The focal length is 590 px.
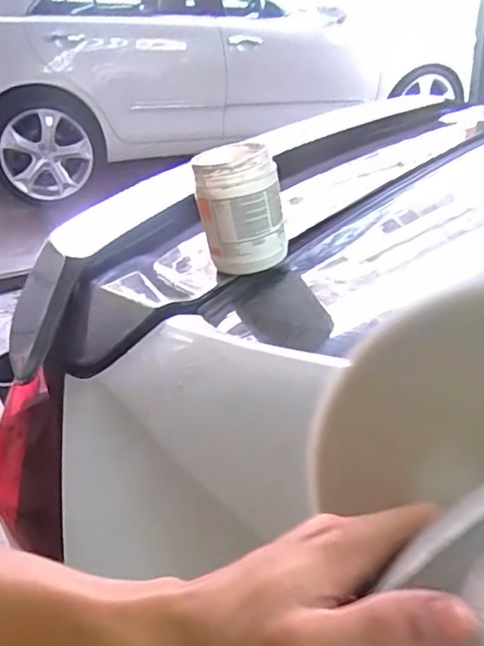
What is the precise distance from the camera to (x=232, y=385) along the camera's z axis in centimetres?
54.6

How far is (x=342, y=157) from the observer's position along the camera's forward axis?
1.178 meters

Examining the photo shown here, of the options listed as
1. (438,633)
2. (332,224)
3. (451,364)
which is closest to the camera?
(438,633)

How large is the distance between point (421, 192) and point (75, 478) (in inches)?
30.45

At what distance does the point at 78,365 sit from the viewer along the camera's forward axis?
0.694 metres

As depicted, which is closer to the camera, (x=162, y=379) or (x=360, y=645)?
(x=360, y=645)

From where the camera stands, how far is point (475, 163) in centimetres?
105.4

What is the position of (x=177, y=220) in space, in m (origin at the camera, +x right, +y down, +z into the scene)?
(-0.098, -0.156, 0.921)

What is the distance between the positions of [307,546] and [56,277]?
2.062ft

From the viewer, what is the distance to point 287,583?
0.735ft

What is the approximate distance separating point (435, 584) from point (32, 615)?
180 mm

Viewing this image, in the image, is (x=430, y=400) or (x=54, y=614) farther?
(x=430, y=400)

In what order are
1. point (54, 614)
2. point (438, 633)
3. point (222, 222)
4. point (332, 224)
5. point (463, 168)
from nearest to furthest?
1. point (438, 633)
2. point (54, 614)
3. point (222, 222)
4. point (332, 224)
5. point (463, 168)

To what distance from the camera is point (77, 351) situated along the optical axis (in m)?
0.700

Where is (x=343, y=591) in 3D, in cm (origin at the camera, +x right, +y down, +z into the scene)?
(4.0, 10.5, 22.4)

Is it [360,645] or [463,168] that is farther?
[463,168]

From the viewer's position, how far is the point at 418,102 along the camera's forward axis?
1.466m

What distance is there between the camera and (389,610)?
0.651 feet

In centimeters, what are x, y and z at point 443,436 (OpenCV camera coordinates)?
(10.2, 5.8, 29.2)

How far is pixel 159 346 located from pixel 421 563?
1.405 feet

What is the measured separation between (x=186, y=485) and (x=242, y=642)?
1.188 ft

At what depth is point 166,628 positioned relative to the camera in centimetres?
23.7

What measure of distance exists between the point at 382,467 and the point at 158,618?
0.135 meters
